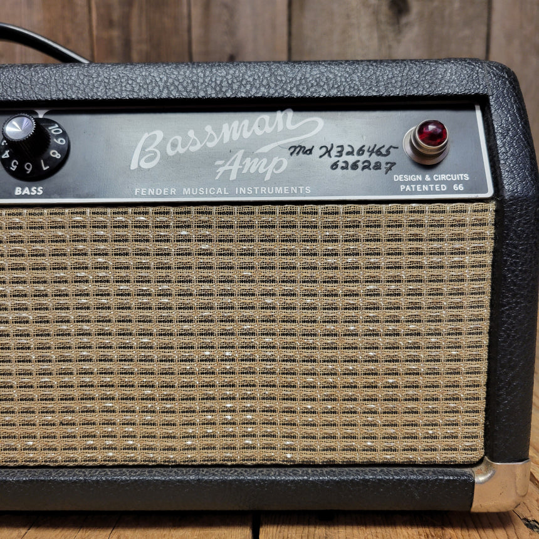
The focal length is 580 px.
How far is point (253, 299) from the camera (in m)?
0.302
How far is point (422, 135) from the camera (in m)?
0.293
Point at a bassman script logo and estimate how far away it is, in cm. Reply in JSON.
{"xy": [226, 136], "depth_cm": 30.3}
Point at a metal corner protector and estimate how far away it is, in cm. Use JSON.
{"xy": [499, 485], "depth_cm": 30.5}
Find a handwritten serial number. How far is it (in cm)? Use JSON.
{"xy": [350, 152], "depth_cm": 30.3}
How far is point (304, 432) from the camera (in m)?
0.310
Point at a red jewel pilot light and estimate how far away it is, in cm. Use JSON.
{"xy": [427, 142], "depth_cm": 29.3}
